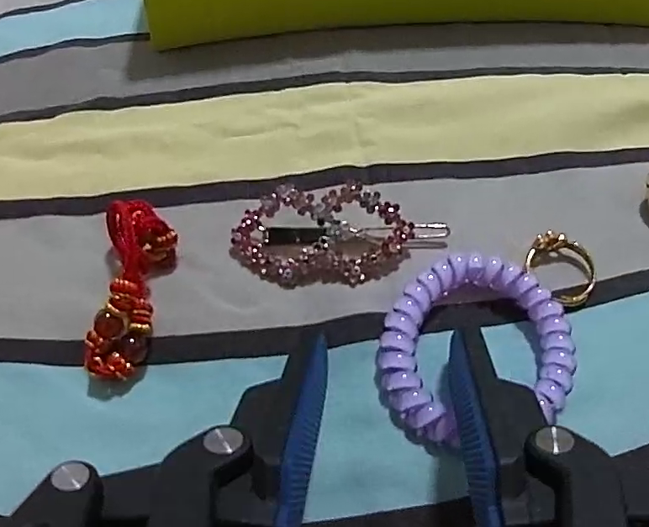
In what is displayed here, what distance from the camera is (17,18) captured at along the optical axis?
23.3cm

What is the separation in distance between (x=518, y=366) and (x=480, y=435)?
50 mm

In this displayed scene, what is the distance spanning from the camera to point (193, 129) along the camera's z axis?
0.18 m

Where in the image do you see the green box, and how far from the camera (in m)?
(410,1), 0.201 m

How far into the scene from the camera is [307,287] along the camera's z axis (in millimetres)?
141

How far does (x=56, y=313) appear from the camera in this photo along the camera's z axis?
13.7cm

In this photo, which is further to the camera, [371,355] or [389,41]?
[389,41]

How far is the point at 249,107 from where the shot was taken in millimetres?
182

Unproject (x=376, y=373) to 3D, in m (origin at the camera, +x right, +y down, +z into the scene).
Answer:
(0.012, 0.028, 0.127)

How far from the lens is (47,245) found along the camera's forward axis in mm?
150

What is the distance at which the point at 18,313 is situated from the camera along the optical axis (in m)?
0.14

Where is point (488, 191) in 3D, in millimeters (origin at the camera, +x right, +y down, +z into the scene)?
(53, -23, 159)

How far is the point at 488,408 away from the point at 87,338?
98 millimetres

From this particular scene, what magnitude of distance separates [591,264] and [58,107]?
0.21 m

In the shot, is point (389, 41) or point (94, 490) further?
point (389, 41)

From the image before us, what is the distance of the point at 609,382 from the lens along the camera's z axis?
0.401 feet

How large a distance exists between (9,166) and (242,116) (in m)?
0.09
